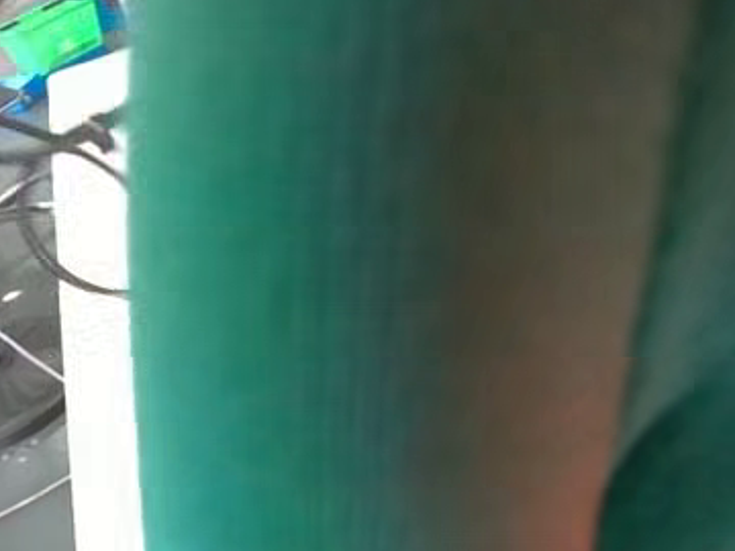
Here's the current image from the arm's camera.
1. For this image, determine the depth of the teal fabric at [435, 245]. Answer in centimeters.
About 4.9 centimeters from the camera.
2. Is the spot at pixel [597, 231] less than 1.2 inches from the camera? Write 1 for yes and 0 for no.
0
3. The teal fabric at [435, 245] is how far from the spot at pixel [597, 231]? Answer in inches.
Somewhere around 0.4 inches.
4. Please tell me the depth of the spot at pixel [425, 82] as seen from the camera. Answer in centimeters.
It's roughly 4.7 centimeters from the lens.
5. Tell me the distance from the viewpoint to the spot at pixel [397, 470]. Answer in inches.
Close to 2.1 inches.
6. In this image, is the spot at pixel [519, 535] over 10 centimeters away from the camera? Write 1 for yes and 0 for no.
0
